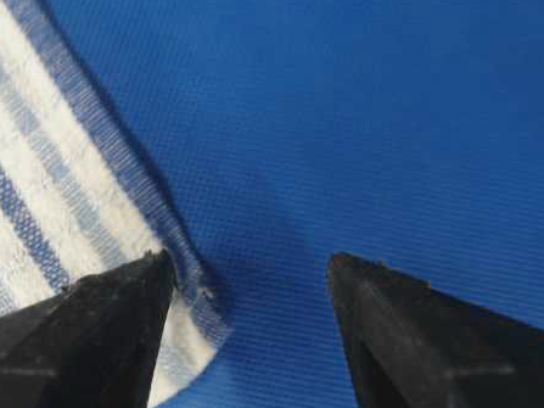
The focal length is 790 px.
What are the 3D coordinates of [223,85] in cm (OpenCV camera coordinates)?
(-1.1, -2.7, 18.2)

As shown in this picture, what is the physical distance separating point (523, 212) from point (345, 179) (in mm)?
41

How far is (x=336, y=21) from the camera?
0.610ft

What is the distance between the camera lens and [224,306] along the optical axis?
173 mm

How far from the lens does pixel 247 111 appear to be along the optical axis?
0.181m

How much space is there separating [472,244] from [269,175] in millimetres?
48

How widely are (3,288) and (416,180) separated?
94mm

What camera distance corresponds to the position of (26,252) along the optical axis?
168 millimetres

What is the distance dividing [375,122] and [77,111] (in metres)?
0.067

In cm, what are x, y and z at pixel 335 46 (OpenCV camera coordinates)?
(1.5, -3.6, 18.4)

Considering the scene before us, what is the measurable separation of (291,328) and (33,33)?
87 millimetres

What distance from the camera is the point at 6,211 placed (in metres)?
0.169

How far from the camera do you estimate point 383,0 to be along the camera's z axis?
0.188m

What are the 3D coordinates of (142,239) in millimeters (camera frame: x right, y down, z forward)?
(-28, 8, 169)

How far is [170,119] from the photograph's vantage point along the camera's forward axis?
180mm

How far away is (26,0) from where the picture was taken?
0.591ft

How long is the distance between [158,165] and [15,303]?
0.143 ft

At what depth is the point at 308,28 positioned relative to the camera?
7.29 inches
